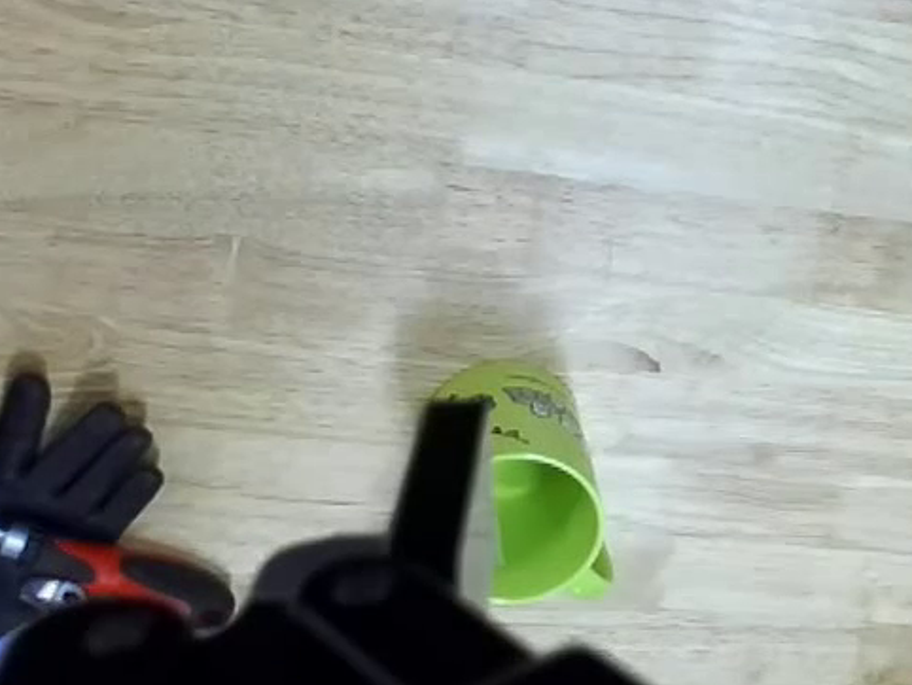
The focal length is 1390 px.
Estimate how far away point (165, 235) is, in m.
0.670
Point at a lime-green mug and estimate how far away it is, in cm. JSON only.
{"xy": [566, 540], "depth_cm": 69.5}
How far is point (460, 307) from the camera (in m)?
0.709
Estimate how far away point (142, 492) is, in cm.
71.1
